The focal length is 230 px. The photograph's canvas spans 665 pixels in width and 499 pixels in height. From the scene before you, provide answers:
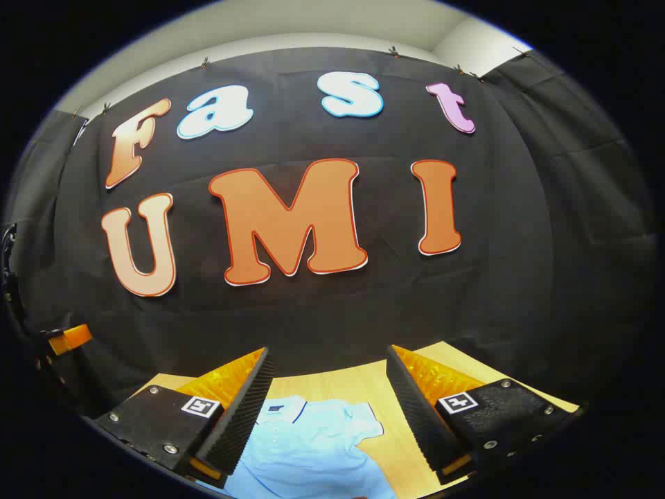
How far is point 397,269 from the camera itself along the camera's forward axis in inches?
24.29

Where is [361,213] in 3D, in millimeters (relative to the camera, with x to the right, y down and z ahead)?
(78, -109, 575)

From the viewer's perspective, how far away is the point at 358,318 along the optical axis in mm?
613

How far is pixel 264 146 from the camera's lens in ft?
1.659

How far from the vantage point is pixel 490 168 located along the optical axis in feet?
2.182

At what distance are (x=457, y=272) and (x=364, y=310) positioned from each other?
357 mm

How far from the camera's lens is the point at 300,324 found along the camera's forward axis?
580mm

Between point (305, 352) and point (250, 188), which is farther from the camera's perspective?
point (305, 352)

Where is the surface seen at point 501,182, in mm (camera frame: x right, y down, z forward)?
(663, -301, 643)

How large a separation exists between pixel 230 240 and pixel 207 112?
45.8 cm

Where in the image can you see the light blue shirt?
(312, 450)

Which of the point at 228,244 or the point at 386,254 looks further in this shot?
the point at 386,254

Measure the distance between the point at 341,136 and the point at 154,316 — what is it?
2.655ft

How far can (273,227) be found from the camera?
524 millimetres

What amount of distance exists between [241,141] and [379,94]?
1.601 ft

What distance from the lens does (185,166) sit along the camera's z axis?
452 mm

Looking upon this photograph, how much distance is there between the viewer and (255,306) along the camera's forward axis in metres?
0.545
